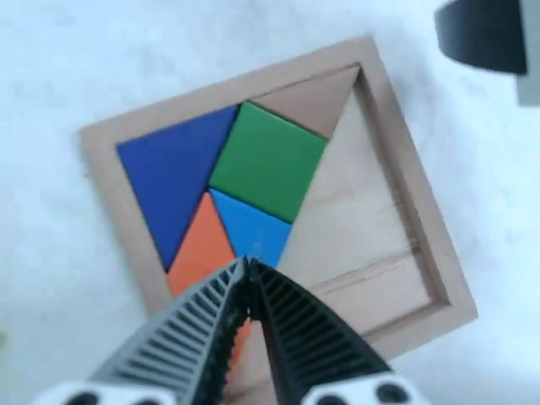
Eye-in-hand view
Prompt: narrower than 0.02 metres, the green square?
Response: no

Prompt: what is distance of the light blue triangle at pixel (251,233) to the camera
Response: 0.146 metres

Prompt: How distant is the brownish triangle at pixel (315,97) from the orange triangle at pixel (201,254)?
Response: 0.077 metres

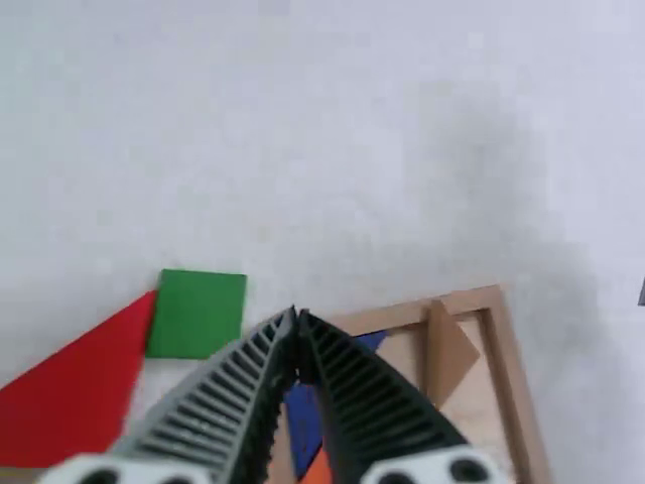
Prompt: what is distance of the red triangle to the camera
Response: 0.176 metres

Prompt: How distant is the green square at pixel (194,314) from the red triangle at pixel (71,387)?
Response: 0.053 metres

